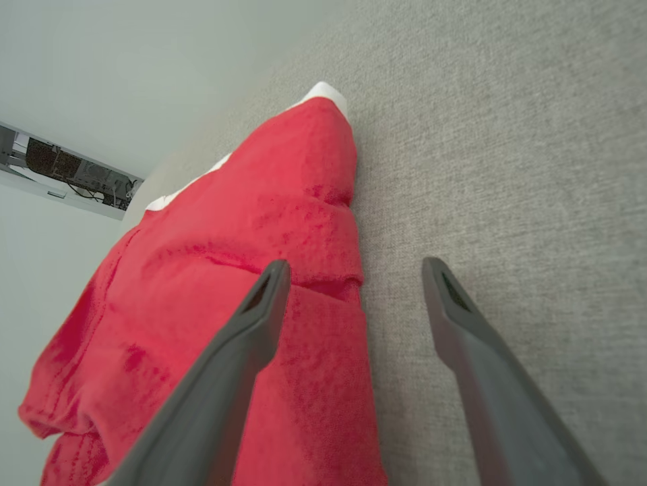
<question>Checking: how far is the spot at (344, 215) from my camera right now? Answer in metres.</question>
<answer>0.136 m</answer>
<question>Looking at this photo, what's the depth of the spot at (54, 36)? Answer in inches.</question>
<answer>26.7 in</answer>
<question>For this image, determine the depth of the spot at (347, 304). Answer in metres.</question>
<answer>0.124 m</answer>
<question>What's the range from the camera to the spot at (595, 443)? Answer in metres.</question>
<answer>0.077 m</answer>
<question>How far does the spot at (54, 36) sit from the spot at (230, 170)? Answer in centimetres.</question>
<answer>82.0 cm</answer>
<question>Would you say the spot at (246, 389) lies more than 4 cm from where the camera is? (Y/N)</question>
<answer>Y</answer>
